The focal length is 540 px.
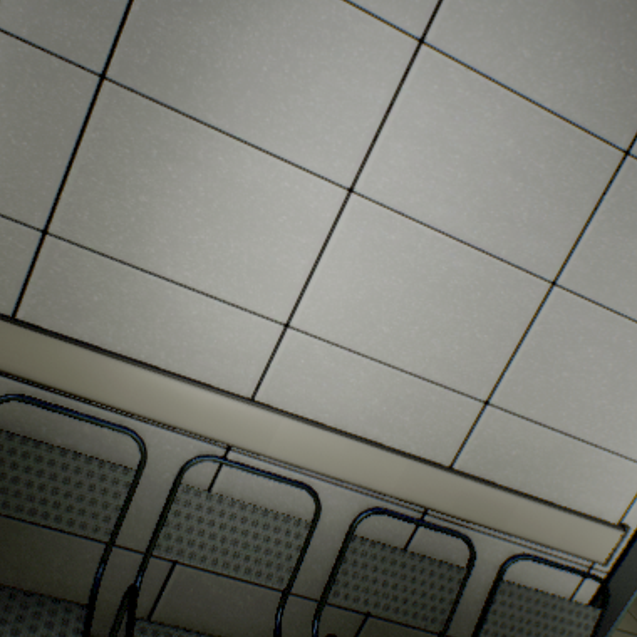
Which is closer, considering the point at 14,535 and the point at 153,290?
the point at 153,290

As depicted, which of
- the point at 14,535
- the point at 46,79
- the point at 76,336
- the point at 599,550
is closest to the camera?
the point at 46,79

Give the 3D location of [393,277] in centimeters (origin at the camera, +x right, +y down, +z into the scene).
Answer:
(24, -15, 183)

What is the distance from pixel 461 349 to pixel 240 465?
87cm

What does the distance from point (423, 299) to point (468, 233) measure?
26cm

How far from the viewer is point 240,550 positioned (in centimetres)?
193

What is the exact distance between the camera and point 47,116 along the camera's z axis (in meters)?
1.40

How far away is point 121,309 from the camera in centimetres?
164

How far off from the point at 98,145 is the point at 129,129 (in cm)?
10

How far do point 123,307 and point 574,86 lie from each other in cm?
160

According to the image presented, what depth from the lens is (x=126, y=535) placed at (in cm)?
192

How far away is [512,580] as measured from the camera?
2.41m

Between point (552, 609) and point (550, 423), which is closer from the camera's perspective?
point (550, 423)

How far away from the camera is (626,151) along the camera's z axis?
188 centimetres

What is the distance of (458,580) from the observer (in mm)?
2236

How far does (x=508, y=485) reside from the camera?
7.35ft

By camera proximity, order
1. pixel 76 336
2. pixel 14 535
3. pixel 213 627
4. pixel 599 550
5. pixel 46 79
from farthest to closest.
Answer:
pixel 599 550 → pixel 213 627 → pixel 14 535 → pixel 76 336 → pixel 46 79

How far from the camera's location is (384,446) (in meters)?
2.00

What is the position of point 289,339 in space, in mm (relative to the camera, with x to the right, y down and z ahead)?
(-108, 62, 1814)

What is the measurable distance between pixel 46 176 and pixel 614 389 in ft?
7.00

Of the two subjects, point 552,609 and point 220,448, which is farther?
point 552,609

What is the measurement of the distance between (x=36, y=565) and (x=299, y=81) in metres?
1.86

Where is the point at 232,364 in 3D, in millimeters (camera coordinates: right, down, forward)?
(-297, 147, 1796)
